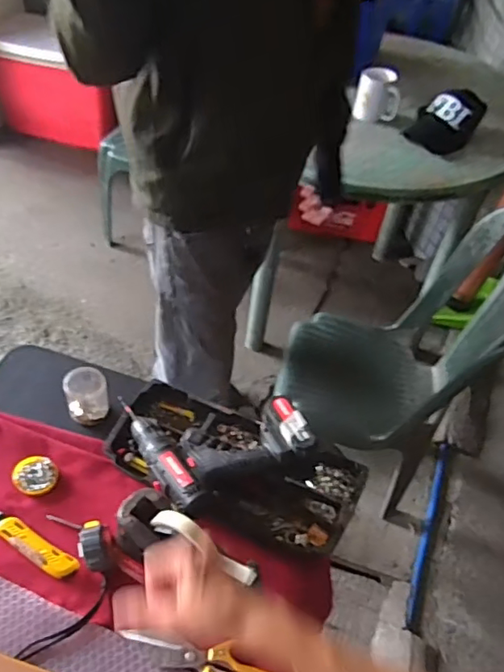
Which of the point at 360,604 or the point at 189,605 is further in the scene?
the point at 360,604

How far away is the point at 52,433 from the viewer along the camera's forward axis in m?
0.83

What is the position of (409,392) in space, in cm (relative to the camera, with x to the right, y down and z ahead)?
(40.8, 16.0, 154.2)

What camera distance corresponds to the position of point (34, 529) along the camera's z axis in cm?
71.4

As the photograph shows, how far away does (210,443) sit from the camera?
78.3 cm

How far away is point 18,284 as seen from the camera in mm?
2308

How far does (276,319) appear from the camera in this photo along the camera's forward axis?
2.17m

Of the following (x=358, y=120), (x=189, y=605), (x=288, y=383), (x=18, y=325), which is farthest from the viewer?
(x=18, y=325)

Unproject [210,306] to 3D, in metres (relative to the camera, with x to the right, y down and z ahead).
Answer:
(-0.085, -0.048, 1.135)

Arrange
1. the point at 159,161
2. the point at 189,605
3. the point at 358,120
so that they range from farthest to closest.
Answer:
the point at 358,120, the point at 159,161, the point at 189,605

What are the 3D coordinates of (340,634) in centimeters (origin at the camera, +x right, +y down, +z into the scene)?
(23.5, 77.0, 136.1)

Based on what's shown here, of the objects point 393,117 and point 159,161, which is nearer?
point 159,161

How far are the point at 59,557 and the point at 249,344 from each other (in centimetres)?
148.3

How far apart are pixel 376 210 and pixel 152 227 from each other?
162.6 cm

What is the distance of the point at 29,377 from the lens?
887 millimetres

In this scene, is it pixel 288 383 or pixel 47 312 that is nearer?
pixel 288 383

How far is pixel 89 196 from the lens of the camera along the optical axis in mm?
2792

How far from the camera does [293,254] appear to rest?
262.1 centimetres

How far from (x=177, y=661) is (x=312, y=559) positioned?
0.737 feet

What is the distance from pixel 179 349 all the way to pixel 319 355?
0.52m

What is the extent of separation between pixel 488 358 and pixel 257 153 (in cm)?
67.3

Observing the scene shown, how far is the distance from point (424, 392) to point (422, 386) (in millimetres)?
22

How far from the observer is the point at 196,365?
1.24 m
